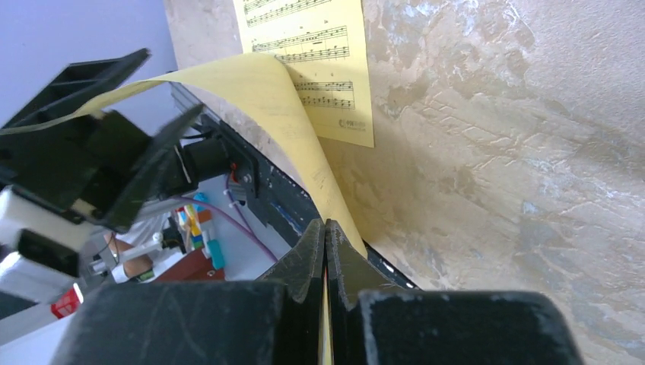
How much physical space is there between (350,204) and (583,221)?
0.639 feet

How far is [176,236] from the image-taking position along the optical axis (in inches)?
65.71

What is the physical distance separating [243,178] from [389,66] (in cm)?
34.5

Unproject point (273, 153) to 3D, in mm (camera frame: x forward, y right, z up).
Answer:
(430, -72, 44)

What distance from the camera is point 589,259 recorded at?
17.0cm

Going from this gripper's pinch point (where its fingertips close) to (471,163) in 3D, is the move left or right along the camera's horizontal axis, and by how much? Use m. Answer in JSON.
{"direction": "right", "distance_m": 0.091}

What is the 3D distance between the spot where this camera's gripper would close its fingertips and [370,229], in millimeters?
173

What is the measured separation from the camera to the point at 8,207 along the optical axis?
218 mm

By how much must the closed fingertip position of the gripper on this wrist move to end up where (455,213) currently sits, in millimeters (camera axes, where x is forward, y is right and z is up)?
(81, 90, 8)

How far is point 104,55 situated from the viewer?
0.62 metres

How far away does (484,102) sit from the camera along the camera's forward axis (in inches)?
7.30

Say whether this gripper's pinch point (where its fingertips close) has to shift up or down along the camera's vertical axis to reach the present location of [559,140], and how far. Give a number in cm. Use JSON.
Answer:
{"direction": "up", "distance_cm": 4.9}

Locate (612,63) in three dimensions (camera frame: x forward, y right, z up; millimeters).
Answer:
(136, 119, 52)

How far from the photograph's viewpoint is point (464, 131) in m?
0.20

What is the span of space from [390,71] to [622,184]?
0.480ft

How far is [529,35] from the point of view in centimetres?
15.6

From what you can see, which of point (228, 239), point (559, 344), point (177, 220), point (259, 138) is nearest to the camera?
point (559, 344)

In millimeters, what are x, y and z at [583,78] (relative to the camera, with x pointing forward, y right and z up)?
(146, 114, 48)

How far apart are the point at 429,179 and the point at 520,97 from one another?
3.30 inches

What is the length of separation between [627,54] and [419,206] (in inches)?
5.87

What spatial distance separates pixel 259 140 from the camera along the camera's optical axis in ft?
1.48

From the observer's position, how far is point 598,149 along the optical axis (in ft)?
0.49

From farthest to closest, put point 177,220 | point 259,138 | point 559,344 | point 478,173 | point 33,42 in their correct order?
point 177,220 → point 33,42 → point 259,138 → point 478,173 → point 559,344

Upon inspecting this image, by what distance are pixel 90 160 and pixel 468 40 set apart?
28.1cm

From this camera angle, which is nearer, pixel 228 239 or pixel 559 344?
pixel 559 344

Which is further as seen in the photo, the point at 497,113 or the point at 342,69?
the point at 342,69
